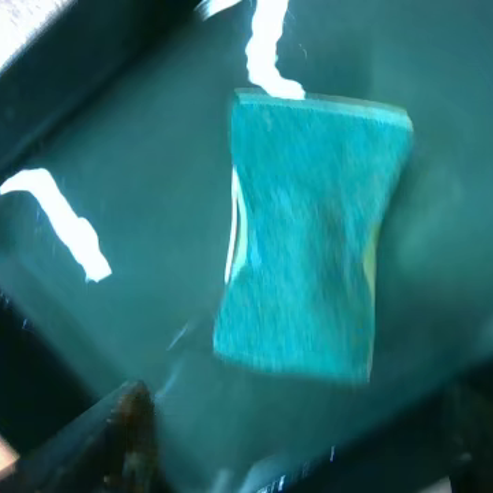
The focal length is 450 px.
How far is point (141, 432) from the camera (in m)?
0.090
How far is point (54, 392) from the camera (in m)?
0.192
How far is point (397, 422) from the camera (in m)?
0.188
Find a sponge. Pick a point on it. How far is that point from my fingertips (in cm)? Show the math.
Where the fingertips would meet: pixel (294, 404), depth: about 9.5 cm
Sponge: pixel (319, 148), depth: about 13.6 cm
Forward = object depth - fingertip depth = 13.6 - 9.5 = 4.1 cm
Right of the fingertips: about 0.7 cm
Down from the fingertips: about -6.4 cm
Straight-line distance = sqrt(forward^2 + right^2 + down^2) = sqrt(4.1^2 + 0.7^2 + (-6.4)^2) = 7.6 cm
